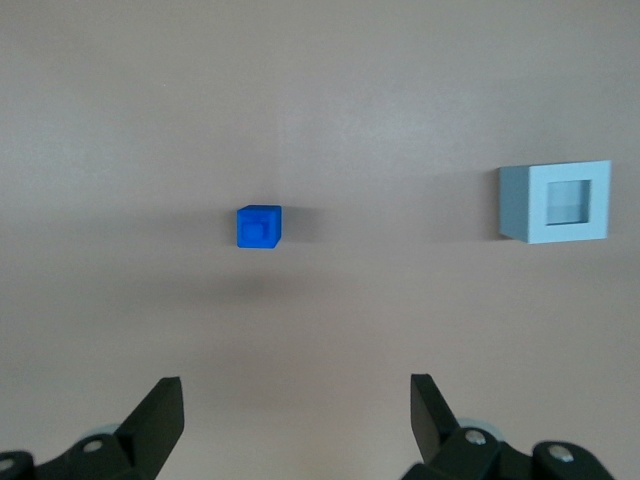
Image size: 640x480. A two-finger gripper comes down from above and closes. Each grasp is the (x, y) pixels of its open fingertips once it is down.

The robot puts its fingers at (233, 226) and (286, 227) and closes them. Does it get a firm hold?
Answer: Yes

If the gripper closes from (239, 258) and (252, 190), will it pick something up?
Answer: Yes

